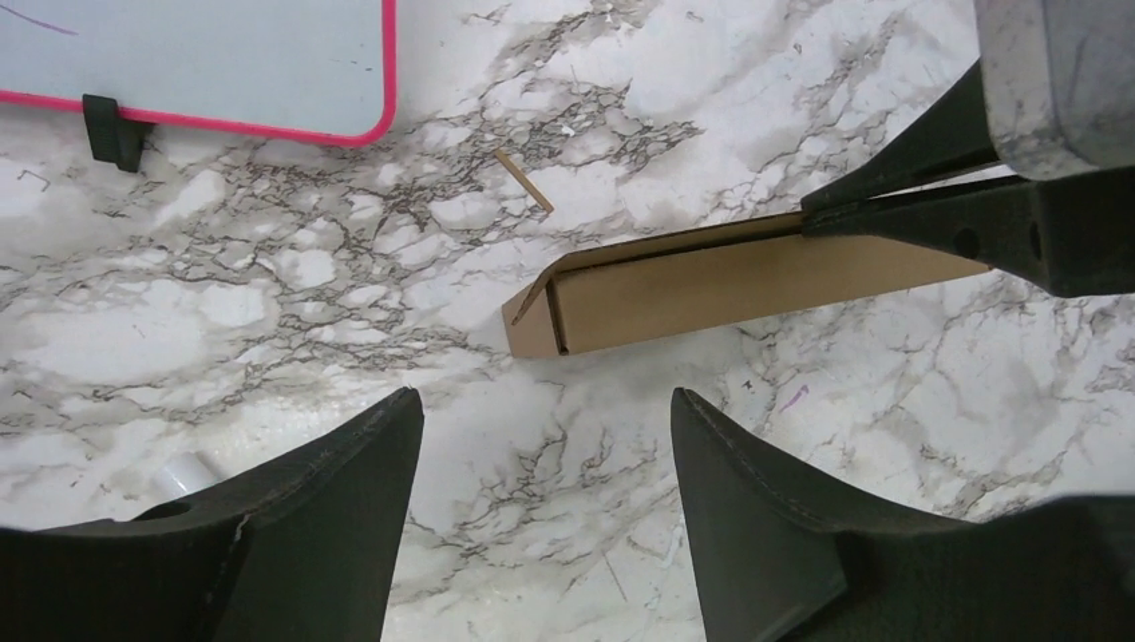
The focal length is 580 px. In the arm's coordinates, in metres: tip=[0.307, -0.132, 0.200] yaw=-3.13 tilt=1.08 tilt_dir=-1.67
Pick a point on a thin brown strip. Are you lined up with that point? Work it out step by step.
Thin brown strip: at (502, 157)
Going straight down, the gripper lands at: (490, 423)
Gap right in the image: about 0.002 m
Gap up in the image: about 0.159 m
Image right, in the arm's axes = (cos(yaw), sin(yaw)) = (cos(-3.13), sin(-3.13)) = (-1.000, -0.012)
Image up, in the arm's axes = (-sin(yaw), cos(yaw)) = (0.012, -1.000)
Move = gap right * image right + gap up * image up = 0.002 * (-1.000, -0.012) + 0.159 * (0.012, -1.000) = (0.000, -0.159) m
New position = tip + move = (0.307, -0.132) + (0.000, -0.159) = (0.307, -0.291) m
Distance to move = sqrt(0.000^2 + (-0.159)^2) = 0.159 m
Lined up (within 0.02 m)? 0.159 >= 0.02, so no
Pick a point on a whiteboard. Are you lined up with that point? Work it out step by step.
Whiteboard: at (261, 67)
Going straight down, the gripper lands at: (490, 423)
Gap right in the image: about -0.119 m
Gap up in the image: about 0.166 m
Image right, in the arm's axes = (cos(yaw), sin(yaw)) = (cos(-3.13), sin(-3.13)) = (-1.000, -0.012)
Image up, in the arm's axes = (-sin(yaw), cos(yaw)) = (0.012, -1.000)
Move = gap right * image right + gap up * image up = -0.119 * (-1.000, -0.012) + 0.166 * (0.012, -1.000) = (0.121, -0.165) m
New position = tip + move = (0.307, -0.132) + (0.121, -0.165) = (0.428, -0.297) m
Distance to move = sqrt(0.121^2 + (-0.165)^2) = 0.205 m
Lined up (within 0.02 m)? 0.205 >= 0.02, so no
